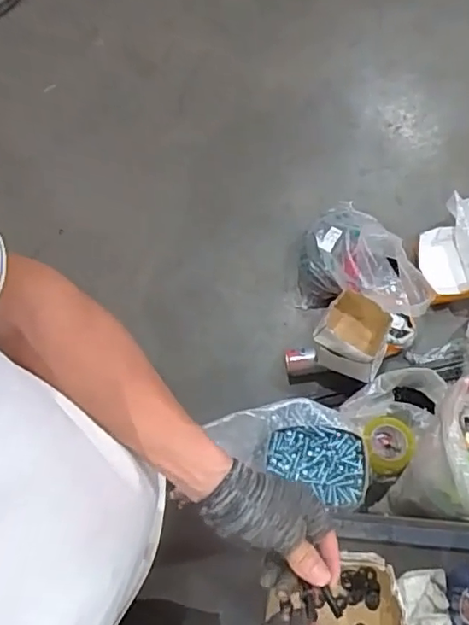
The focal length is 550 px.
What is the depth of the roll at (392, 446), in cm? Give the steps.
Edges: (389, 415), (389, 477)
Physical size ≈ 13.7 cm
Apparent size = 477 - 415 = 62 px
Distance = focal length × physical size / apparent size = 550 × 13.7 / 62 = 121.5 cm
